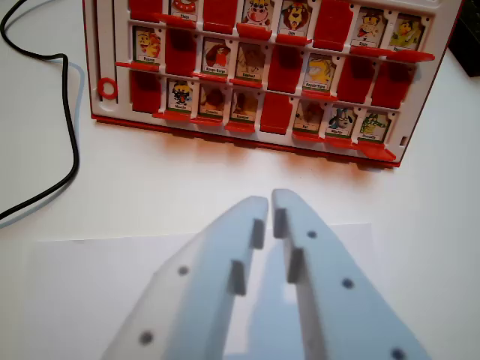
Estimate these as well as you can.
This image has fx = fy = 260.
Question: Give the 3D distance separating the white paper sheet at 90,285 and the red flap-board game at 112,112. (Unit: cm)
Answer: The red flap-board game at 112,112 lies at a distance from the white paper sheet at 90,285 of about 16.0 cm.

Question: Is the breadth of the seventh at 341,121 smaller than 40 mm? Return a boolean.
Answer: True

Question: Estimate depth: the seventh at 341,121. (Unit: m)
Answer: From where the picture was taken, the seventh at 341,121 is about 0.245 m away.

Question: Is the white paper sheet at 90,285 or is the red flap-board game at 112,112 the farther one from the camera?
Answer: Of the white paper sheet at 90,285 and the red flap-board game at 112,112, the camera is farther from the red flap-board game.

